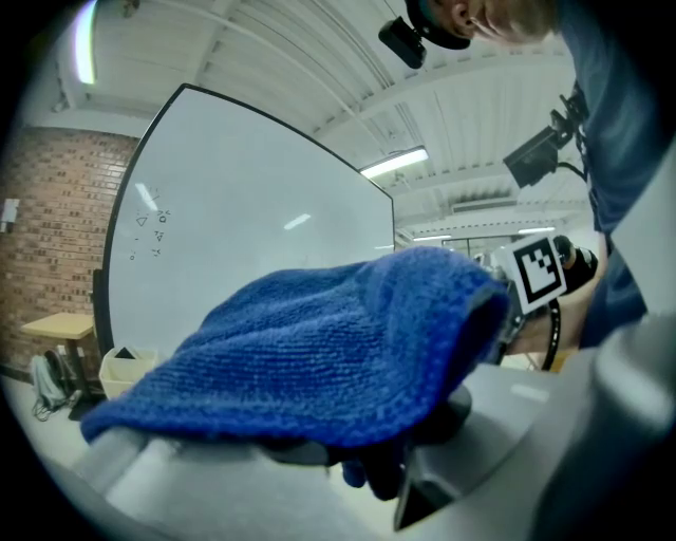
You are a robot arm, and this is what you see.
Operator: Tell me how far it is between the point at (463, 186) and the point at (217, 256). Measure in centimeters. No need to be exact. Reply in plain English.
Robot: In the real scene, the point at (463, 186) and the point at (217, 256) are separated by 304 centimeters, point to point.
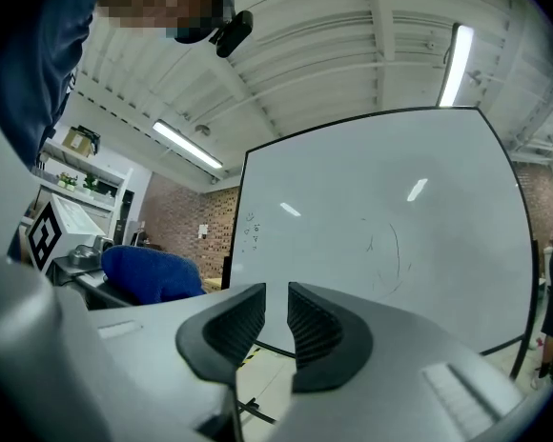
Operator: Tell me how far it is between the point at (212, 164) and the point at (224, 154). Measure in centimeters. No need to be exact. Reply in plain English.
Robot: In the real scene, the point at (212, 164) and the point at (224, 154) are separated by 44 centimeters, point to point.
